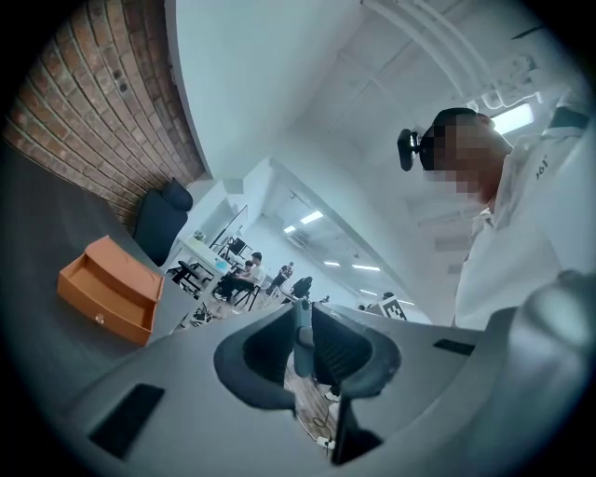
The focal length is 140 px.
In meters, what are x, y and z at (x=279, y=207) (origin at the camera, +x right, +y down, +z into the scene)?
(-0.650, -0.956, 4.628)

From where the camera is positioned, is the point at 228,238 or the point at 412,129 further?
the point at 228,238

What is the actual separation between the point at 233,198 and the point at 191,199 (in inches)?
41.86

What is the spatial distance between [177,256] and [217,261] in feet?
1.716

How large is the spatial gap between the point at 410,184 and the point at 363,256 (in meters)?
2.772

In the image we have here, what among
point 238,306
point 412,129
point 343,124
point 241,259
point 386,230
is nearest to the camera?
point 412,129

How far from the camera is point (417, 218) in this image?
2.405 m

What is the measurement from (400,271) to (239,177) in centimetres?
285.7

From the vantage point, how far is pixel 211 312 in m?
1.769

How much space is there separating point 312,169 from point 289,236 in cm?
325.5

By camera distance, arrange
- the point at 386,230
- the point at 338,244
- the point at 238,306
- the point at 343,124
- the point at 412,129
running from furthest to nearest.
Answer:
the point at 338,244 > the point at 238,306 > the point at 386,230 > the point at 343,124 > the point at 412,129

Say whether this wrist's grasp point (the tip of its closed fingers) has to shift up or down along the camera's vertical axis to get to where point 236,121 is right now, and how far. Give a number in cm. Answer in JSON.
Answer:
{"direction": "up", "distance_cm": 91.9}

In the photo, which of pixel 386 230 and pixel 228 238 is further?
pixel 228 238

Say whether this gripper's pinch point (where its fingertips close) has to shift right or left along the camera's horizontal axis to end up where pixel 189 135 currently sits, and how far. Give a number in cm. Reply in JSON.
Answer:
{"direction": "left", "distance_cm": 76.5}

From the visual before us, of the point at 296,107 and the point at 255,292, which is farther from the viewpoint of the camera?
the point at 255,292

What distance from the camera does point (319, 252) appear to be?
17.025 ft

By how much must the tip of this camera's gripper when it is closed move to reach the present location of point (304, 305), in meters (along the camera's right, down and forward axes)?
(0.000, 0.048, 0.083)

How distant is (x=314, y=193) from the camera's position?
1.712 metres

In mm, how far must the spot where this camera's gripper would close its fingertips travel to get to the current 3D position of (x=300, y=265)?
4756

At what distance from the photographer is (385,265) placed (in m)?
2.149

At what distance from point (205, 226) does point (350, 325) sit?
227.4cm

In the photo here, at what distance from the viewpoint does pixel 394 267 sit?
6.919 feet

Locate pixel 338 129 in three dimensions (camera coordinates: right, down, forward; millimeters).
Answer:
(606, -1640, 1838)

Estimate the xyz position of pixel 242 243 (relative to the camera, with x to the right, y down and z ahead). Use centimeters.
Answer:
(-167.8, 23.2, 399.7)

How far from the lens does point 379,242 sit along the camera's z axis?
6.640 feet

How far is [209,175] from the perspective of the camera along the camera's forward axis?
3.808ft

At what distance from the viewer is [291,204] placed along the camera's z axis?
4.155m
